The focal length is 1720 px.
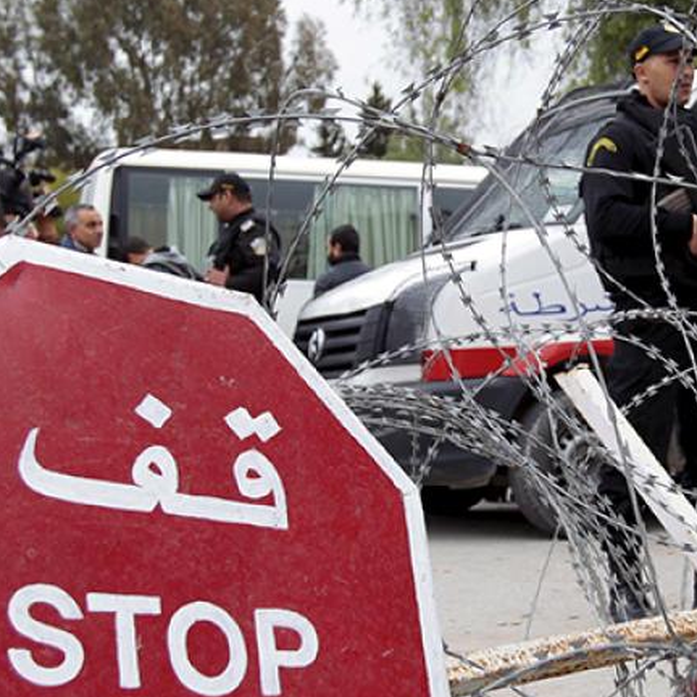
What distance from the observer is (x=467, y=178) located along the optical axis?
14438mm

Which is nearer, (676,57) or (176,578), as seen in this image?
(176,578)

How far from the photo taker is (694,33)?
2638 millimetres

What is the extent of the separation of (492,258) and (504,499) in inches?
104

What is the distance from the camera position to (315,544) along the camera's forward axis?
1854 millimetres

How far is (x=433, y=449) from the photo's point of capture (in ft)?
9.41

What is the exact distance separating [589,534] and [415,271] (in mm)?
6140

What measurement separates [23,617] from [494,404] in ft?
21.5

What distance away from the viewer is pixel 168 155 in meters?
13.8

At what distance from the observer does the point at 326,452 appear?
1.93 metres

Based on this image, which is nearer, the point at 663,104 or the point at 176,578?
the point at 176,578

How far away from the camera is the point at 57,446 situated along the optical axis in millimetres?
1716

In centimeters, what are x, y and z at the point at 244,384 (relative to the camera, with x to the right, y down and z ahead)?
(-11, 4, 190)

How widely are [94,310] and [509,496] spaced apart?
7985 mm

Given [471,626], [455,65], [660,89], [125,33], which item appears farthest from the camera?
[125,33]

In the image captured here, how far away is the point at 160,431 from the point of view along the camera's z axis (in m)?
1.81

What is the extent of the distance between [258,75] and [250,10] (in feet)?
5.02

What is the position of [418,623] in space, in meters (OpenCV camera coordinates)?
(0.08, 0.30, 1.90)

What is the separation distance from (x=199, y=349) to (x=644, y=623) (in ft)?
3.39

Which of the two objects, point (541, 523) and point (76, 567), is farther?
point (541, 523)

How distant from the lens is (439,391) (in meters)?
8.04

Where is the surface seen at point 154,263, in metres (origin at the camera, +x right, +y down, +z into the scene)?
(-0.98, -0.43, 8.78)

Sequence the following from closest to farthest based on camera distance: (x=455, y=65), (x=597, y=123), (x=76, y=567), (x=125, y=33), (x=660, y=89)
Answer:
1. (x=76, y=567)
2. (x=455, y=65)
3. (x=660, y=89)
4. (x=597, y=123)
5. (x=125, y=33)
